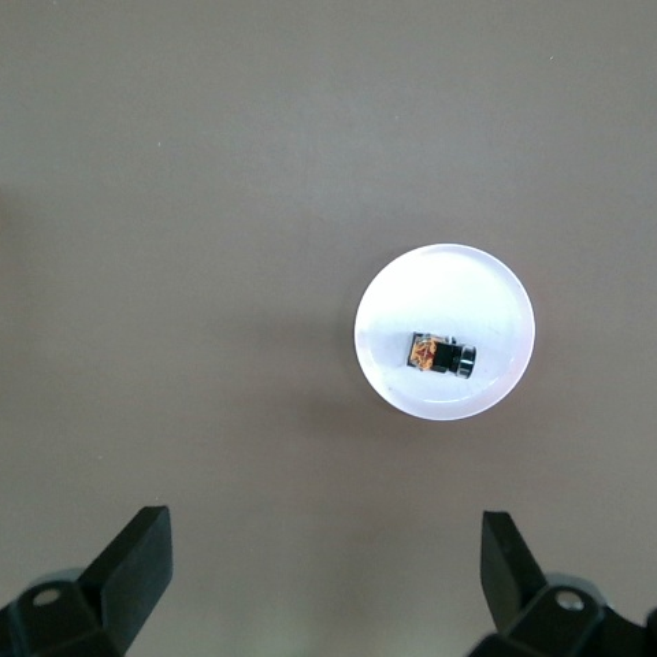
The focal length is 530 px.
Q: hmm, the plate at (452, 290)... left of my hand or right?
A: right
Q: Give the along-axis distance from the fingertip plane to the plate at (452, 290). Measure in centimetres.
A: approximately 39.4 cm
Q: According to the camera on the gripper, do we move up or down to point at the plate at (452, 290)?
A: up
